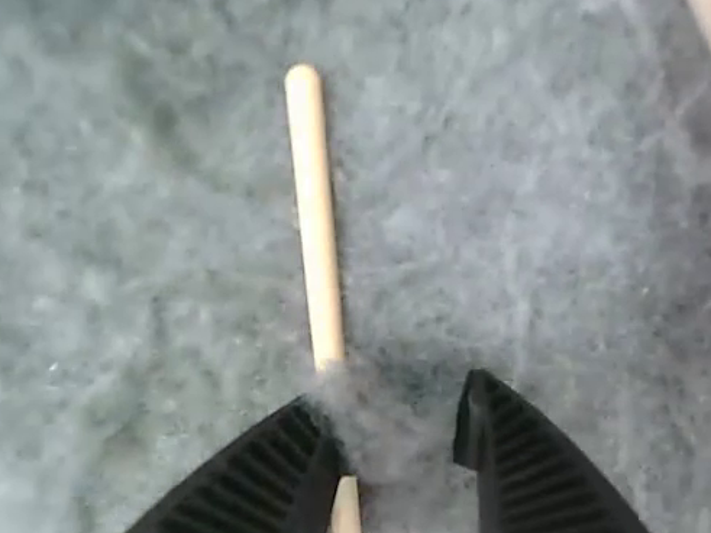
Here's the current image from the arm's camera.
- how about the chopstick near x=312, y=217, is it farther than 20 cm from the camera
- no
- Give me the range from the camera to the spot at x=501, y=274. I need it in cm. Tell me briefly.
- Close to 12.1 cm.
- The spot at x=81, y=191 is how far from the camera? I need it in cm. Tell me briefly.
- Maybe 11.5 cm.
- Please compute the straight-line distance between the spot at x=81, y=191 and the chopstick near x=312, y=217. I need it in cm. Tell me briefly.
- 3.8 cm
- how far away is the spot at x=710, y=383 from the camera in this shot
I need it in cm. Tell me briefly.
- It's about 12.7 cm away.
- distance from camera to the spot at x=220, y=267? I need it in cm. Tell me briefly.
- Close to 11.9 cm.
